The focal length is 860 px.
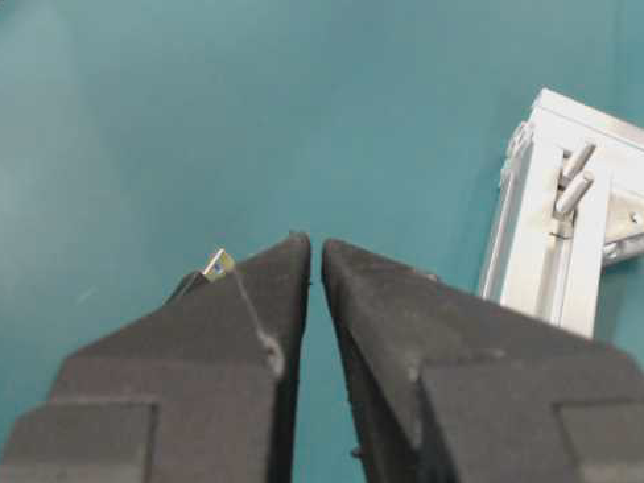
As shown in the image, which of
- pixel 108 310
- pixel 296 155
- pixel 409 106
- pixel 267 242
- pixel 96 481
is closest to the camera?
pixel 96 481

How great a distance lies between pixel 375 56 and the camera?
349 mm

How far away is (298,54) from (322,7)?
35 millimetres

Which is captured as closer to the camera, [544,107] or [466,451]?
[466,451]

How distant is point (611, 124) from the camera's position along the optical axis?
0.991ft

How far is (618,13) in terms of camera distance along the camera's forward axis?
0.41 m

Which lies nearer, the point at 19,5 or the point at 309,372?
the point at 309,372

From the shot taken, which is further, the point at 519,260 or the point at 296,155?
the point at 296,155

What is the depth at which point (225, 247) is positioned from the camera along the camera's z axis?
0.27 meters

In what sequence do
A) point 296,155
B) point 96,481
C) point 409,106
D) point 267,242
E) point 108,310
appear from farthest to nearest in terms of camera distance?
point 409,106 > point 296,155 > point 267,242 > point 108,310 > point 96,481

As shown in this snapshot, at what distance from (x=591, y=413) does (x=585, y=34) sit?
0.34 meters

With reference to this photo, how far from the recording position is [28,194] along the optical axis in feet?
0.87

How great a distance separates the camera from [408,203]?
0.30 meters

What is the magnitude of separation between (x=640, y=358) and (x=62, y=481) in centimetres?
24.6

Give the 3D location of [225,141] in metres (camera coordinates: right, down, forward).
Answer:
(-0.034, -0.035, 0.300)

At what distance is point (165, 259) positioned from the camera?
0.865ft

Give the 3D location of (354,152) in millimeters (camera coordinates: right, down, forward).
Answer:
(12, -32, 312)

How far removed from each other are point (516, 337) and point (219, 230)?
0.606ft

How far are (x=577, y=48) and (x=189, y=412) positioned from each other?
0.34 metres

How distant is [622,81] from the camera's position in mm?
376

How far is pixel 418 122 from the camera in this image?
0.33 m

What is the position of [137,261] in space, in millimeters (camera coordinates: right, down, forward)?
(-56, 6, 260)

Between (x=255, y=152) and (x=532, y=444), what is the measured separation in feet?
0.76
